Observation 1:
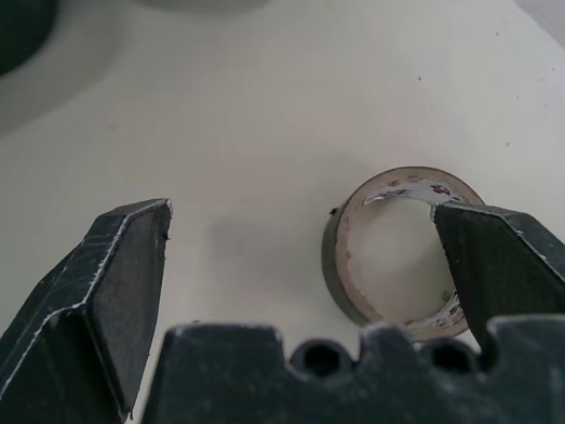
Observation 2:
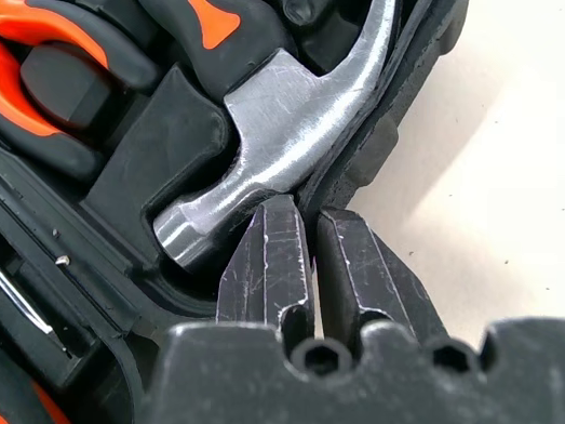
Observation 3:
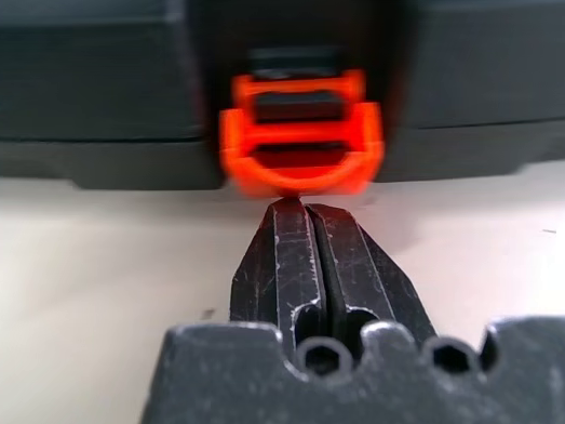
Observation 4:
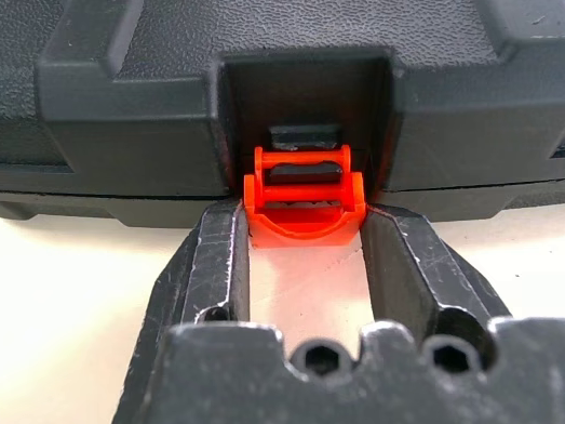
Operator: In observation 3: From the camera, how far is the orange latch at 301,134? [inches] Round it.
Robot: 3 inches.
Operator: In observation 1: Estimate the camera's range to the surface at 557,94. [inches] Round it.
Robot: 7 inches.
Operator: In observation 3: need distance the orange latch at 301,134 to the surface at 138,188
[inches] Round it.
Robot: 2 inches.
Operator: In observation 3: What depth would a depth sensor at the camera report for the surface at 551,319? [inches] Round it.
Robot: 2 inches.
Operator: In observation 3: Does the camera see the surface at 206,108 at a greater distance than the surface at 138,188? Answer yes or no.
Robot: No.
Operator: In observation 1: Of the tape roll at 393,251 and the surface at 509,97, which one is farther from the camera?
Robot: The surface at 509,97.
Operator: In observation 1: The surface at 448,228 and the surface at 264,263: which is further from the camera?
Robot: The surface at 264,263.
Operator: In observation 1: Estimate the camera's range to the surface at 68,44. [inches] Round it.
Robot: 6 inches.
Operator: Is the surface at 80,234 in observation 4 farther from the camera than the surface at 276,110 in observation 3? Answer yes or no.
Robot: Yes.
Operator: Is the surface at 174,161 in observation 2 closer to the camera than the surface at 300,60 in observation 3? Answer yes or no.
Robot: No.
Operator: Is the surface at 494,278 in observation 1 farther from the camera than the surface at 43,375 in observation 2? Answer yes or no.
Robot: No.
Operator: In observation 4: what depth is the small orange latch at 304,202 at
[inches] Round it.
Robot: 4 inches.
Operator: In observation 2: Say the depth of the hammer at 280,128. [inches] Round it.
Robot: 4 inches.
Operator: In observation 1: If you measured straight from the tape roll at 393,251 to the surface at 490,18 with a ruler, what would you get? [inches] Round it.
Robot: 4 inches.
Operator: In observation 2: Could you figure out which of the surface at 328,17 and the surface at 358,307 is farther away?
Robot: The surface at 328,17.
